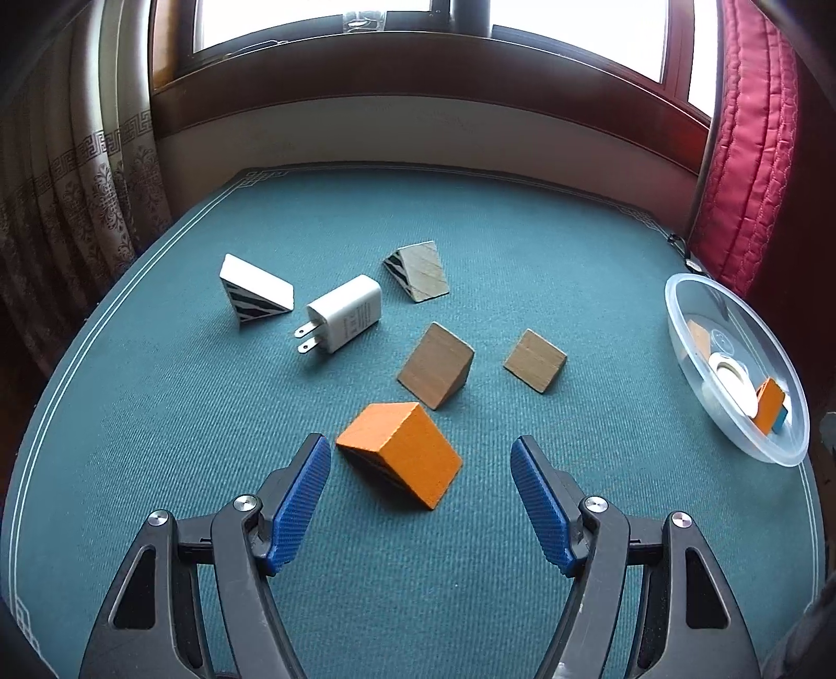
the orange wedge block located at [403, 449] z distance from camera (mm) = 129
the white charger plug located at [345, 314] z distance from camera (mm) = 178
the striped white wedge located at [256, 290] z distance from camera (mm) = 194
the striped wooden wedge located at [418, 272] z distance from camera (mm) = 227
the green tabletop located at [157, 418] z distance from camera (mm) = 147
